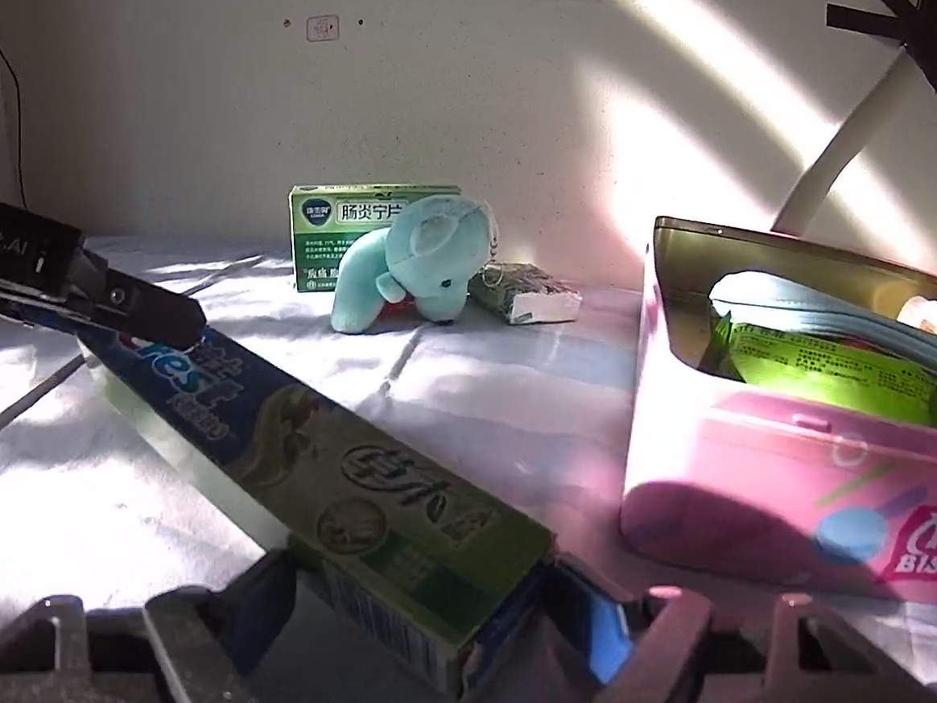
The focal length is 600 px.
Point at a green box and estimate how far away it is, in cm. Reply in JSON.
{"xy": [329, 217], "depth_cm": 40.6}
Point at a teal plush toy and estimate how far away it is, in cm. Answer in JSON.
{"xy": [436, 243], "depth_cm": 32.5}
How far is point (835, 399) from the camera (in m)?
0.195
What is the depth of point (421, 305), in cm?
36.8
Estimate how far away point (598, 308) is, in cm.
41.3
